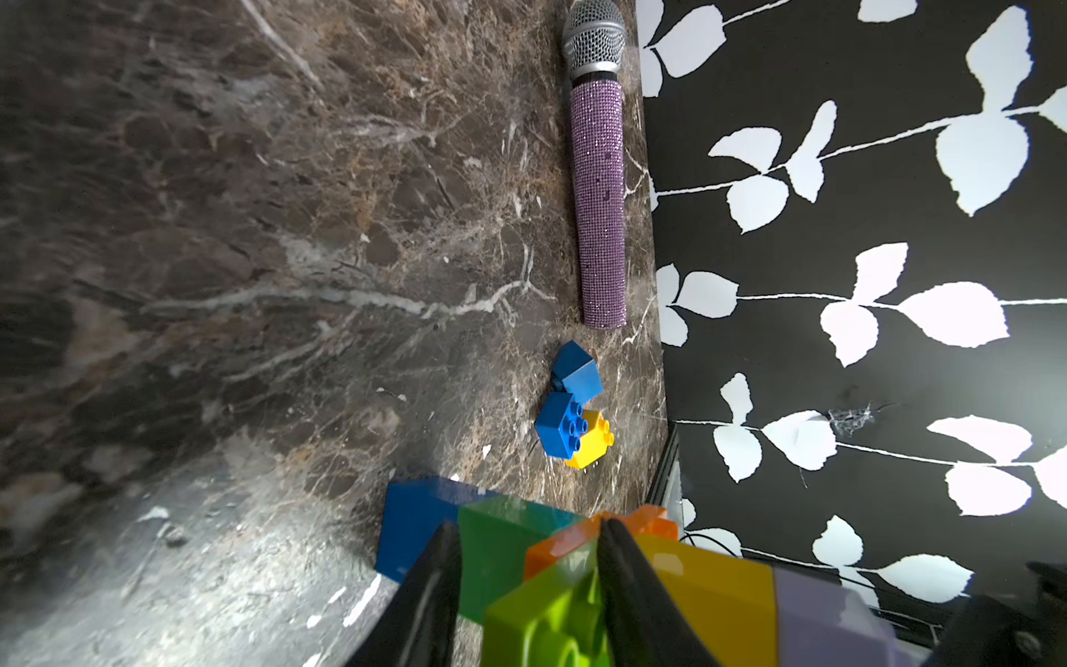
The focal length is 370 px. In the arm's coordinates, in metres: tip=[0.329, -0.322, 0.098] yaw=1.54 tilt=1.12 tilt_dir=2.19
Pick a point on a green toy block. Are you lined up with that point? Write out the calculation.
Green toy block: at (546, 628)
Where the gripper would land, going straight down: (335, 484)
Gap right in the picture: about -0.017 m (measured in the arm's xy plane; from this camera angle, the point appears right of the landing spot)
Gap up in the picture: about -0.008 m
Picture right, in the arm's axes = (cos(yaw), sin(yaw)) = (cos(1.54), sin(1.54)) = (0.031, 1.000)
Picture up, in the arm's axes = (-sin(yaw), cos(yaw)) = (-1.000, 0.031)
Move = gap right * picture right + gap up * picture up = -0.017 * (0.031, 1.000) + (-0.008) * (-1.000, 0.031) = (0.007, -0.017) m
New position = tip + move = (0.329, -0.322) + (0.007, -0.017) = (0.336, -0.339) m
Distance to move = sqrt(0.007^2 + (-0.017)^2) = 0.018 m
Lined up (within 0.02 m)? 0.018 < 0.02, so yes
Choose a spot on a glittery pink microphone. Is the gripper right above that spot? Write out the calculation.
Glittery pink microphone: at (594, 33)
Where the gripper would land, going straight down: (335, 484)
Gap right in the picture: about 0.161 m
Gap up in the picture: about 0.269 m
Picture right, in the arm's axes = (cos(yaw), sin(yaw)) = (cos(1.54), sin(1.54)) = (0.031, 1.000)
Picture up, in the arm's axes = (-sin(yaw), cos(yaw)) = (-1.000, 0.031)
Move = gap right * picture right + gap up * picture up = 0.161 * (0.031, 1.000) + 0.269 * (-1.000, 0.031) = (-0.264, 0.169) m
New position = tip + move = (0.329, -0.322) + (-0.264, 0.169) = (0.065, -0.153) m
Distance to move = sqrt((-0.264)^2 + 0.169^2) = 0.313 m
Lined up (within 0.02 m)? 0.313 >= 0.02, so no
